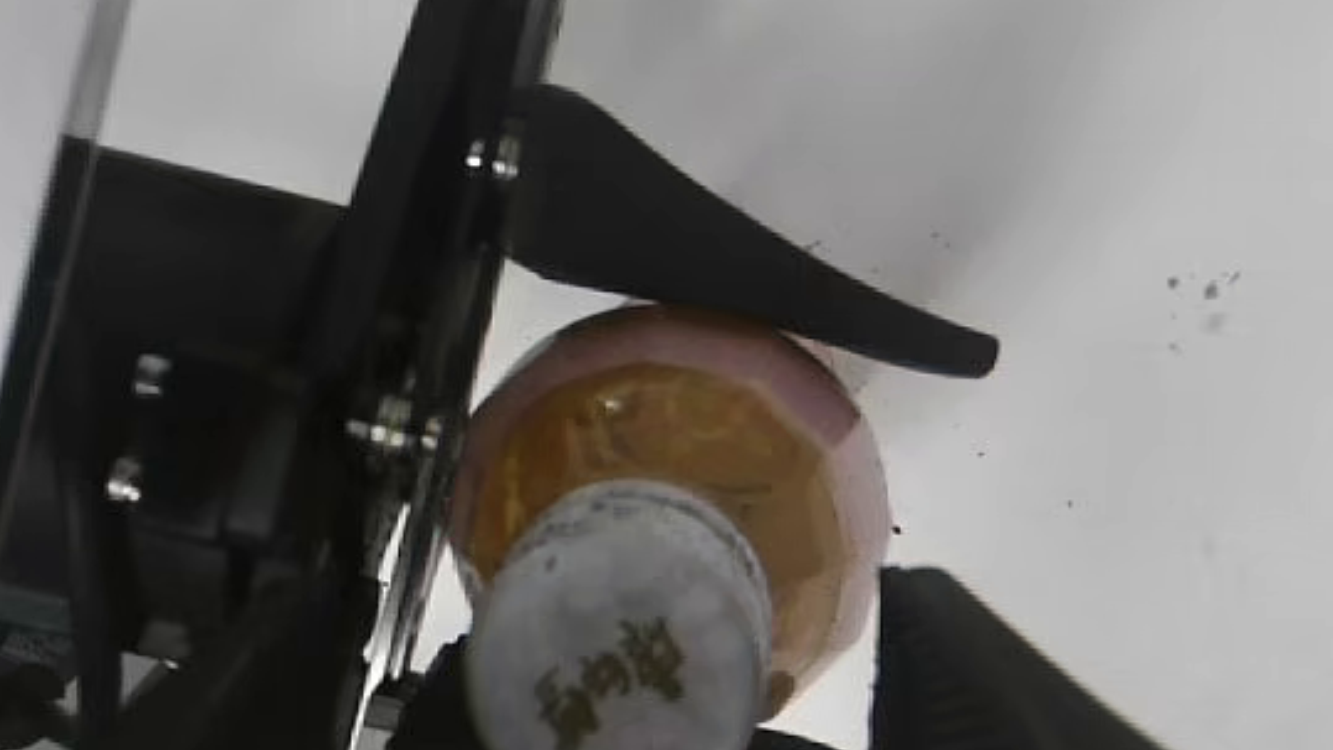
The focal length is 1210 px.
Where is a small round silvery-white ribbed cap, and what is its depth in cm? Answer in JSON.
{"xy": [621, 642], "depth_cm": 11.3}
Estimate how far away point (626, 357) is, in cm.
15.9
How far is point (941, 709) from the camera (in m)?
0.099
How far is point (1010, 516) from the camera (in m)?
0.324
